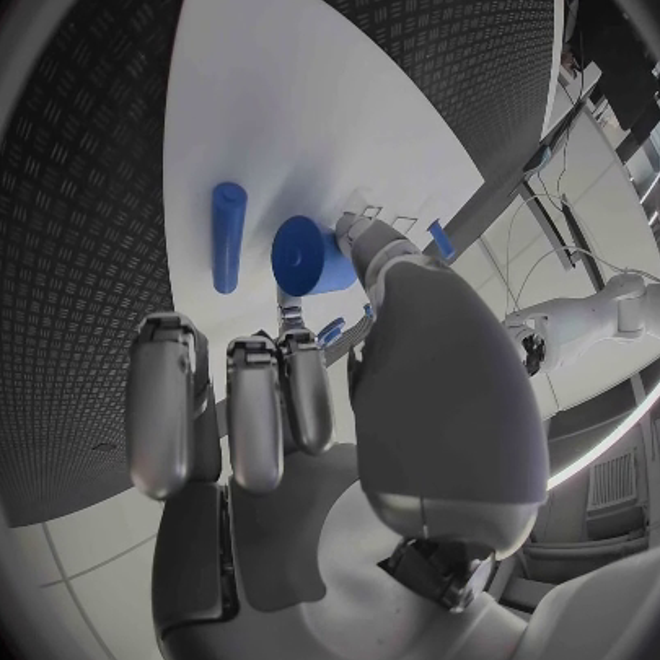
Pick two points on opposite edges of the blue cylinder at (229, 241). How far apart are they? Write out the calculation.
Real span ≈ 4.7 cm
Opposite edges: (229, 183), (229, 292)
Span in pixels = 292 − 183 = 109 px
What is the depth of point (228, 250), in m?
0.09
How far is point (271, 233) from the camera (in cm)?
12.0
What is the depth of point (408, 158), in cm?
13.9
